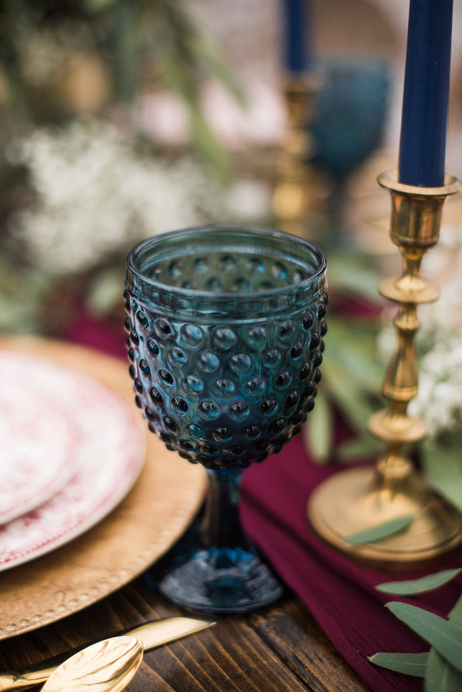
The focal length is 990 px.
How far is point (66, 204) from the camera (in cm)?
71.9
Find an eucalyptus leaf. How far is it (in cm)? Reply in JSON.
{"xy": [319, 430], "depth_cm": 54.7}
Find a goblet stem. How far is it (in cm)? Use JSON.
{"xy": [221, 560], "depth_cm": 46.7}
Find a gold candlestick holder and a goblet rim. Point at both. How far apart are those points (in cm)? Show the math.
Gold candlestick holder: pixel (295, 155), depth ≈ 70.4 cm
Goblet rim: pixel (227, 294), depth ≈ 39.2 cm
Offset in the image plane ≈ 12.4 cm
Depth offset = 70.4 - 39.2 = 31.2 cm
Distance = √(offset in the image plane² + depth offset²) = √(12.4² + 31.2²) = 33.6 cm
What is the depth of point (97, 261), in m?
0.736
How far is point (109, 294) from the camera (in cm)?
67.7
